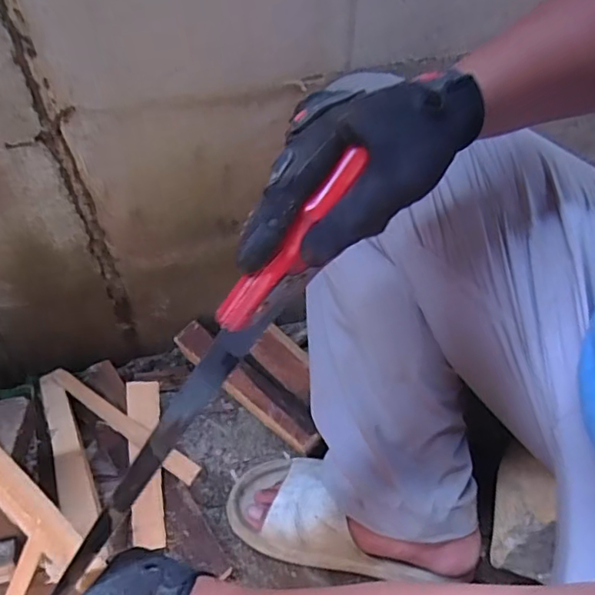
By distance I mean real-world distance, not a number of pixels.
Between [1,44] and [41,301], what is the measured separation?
323 millimetres

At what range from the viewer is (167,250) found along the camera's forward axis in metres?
0.68

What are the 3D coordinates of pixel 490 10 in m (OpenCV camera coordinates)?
(0.200, -0.297, 0.563)

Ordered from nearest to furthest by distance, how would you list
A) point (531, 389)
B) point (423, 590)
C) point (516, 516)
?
point (423, 590) → point (531, 389) → point (516, 516)

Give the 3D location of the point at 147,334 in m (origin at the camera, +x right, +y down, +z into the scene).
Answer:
(-0.215, 0.053, 0.783)

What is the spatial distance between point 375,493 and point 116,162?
1.439ft

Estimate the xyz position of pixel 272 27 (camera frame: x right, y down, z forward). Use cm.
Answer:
(-2.4, -25.4, 51.2)

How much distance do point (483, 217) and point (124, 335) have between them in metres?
0.52

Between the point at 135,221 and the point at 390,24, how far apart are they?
35.1cm

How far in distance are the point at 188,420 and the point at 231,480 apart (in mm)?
107

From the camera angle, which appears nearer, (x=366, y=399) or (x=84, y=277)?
(x=366, y=399)

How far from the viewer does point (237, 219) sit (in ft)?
2.24

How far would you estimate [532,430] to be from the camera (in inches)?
22.21

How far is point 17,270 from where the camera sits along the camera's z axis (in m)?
0.64

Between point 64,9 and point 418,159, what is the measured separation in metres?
0.35

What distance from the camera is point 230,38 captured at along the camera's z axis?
51.4 centimetres

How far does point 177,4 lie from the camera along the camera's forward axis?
1.583ft

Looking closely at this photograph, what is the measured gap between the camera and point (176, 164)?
1.960ft

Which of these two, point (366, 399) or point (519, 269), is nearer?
point (519, 269)

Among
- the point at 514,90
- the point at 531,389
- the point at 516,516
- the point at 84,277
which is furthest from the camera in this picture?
the point at 84,277

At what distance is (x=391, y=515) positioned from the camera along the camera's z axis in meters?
0.55

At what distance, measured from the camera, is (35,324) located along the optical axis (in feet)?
2.36
